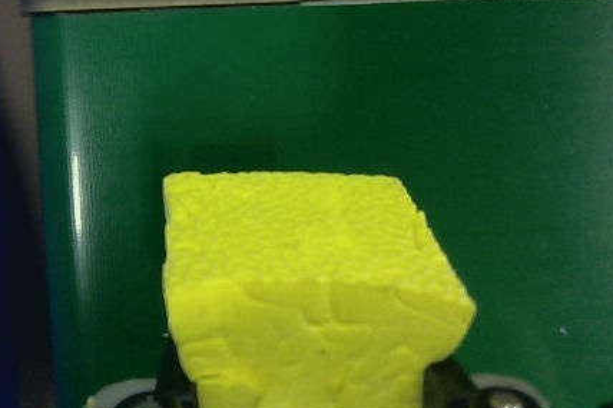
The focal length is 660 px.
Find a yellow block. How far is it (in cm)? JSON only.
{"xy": [315, 294], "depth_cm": 12.2}
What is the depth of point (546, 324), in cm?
20.7
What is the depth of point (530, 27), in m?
0.199
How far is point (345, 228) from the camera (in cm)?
13.8
